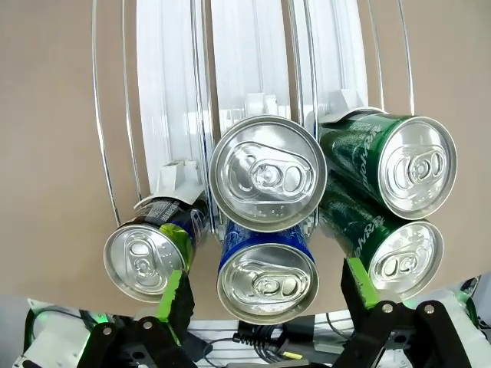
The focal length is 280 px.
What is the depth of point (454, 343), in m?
0.066
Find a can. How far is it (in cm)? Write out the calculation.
Location: (268, 172)
Opposite edges: (212, 155), (322, 192)
Size in the image = sqrt((322 - 212)^2 + (192 - 155)^2) = 116 px
Real size ≈ 5.0 cm
Distance from the camera = focal length * real size / size in the image = 280 * 5.0 / 116 = 12.1 cm
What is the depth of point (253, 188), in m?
0.118
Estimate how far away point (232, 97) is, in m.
0.237
